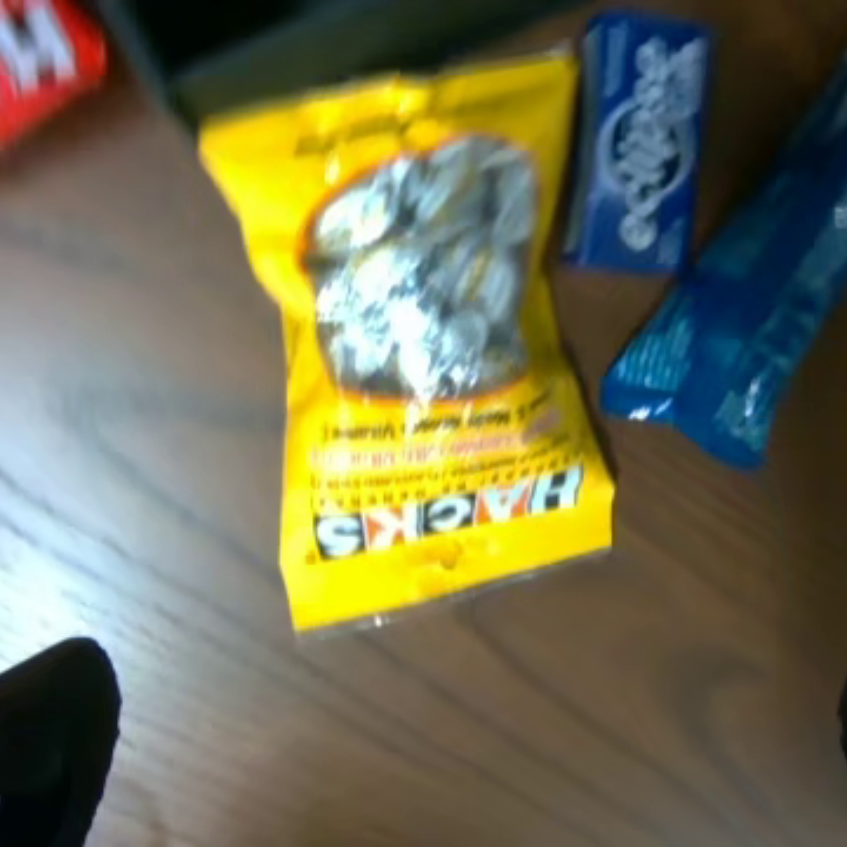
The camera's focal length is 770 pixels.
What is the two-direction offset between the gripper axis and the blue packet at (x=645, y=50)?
Right 2.1 inches / up 3.1 inches.
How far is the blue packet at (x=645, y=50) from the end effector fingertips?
8.2 inches.
